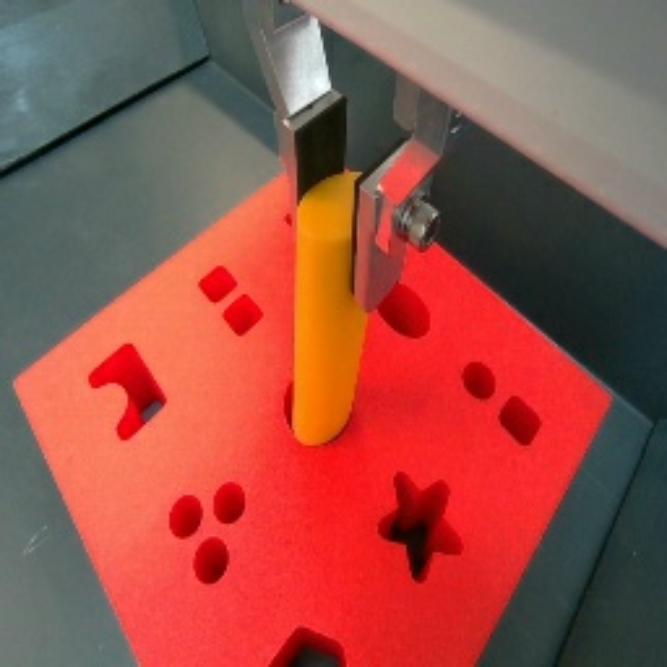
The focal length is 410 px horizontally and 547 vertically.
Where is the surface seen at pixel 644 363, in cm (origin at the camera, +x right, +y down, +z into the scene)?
(20.4, 1.4, 25.8)

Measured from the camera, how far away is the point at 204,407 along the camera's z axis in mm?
211

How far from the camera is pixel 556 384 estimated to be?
0.22 meters

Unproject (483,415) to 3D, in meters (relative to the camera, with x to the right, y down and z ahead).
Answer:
(0.082, 0.032, 0.212)

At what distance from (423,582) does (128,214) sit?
31.1 centimetres

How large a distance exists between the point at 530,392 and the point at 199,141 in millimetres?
330

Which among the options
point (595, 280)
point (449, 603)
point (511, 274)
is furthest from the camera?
point (511, 274)

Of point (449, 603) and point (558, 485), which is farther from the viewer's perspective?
point (558, 485)

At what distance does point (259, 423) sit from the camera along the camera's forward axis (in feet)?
0.68

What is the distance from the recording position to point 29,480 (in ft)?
0.79

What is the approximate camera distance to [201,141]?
389 mm

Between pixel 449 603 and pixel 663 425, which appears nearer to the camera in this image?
pixel 449 603

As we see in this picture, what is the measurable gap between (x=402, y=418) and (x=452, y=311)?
0.06 m

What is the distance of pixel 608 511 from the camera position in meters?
0.24

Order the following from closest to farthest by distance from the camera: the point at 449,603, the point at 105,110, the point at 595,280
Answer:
the point at 449,603, the point at 595,280, the point at 105,110

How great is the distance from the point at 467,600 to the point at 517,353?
0.11 meters

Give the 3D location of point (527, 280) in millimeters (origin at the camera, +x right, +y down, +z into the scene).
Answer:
(146, -29, 293)

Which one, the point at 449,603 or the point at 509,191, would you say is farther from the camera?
the point at 509,191

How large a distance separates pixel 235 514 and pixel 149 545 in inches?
1.65

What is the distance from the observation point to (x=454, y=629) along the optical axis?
6.60 inches

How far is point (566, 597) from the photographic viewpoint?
8.69 inches

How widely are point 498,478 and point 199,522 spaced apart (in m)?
0.15

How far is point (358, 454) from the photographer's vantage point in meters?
0.20
